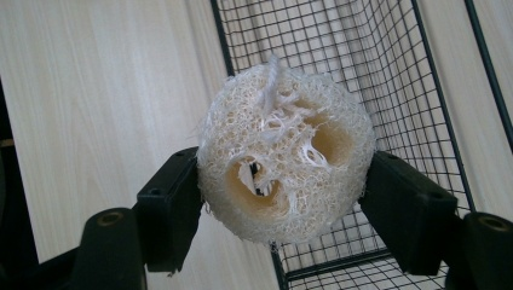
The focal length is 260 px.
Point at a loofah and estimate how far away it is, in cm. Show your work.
Pixel: (287, 140)
Edge pixels: (251, 240), (313, 75)
Size in the image = √((313 − 251)² + (240 − 75)²) = 176 px
Actual size ≈ 5.6 cm
Distance from the camera = focal length × actual size / size in the image = 260 × 5.6 / 176 = 8.3 cm
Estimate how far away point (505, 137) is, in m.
0.26
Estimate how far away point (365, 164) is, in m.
0.09
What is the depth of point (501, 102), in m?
0.26
